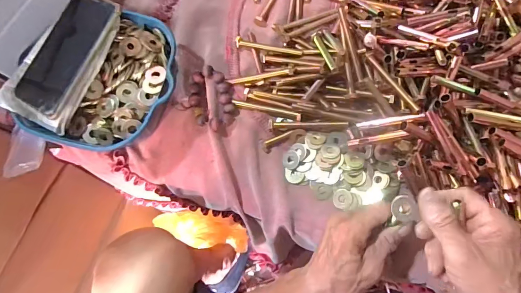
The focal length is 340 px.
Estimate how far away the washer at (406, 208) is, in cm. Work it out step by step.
Opposite edges: (404, 194), (404, 225)
Real span ≈ 3.0 cm
Span in pixels = 225 - 194 = 31 px
Depth = focal length · real span / span in pixels = 340 · 3.0 / 31 = 32.9 cm
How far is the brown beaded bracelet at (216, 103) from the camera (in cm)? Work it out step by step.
Opposite edges: (192, 75), (233, 122)
Real span ≈ 8.6 cm
Span in pixels = √((233 - 192)² + (122 - 75)²) = 62 px
Depth = focal length · real span / span in pixels = 340 · 8.6 / 62 = 47.2 cm
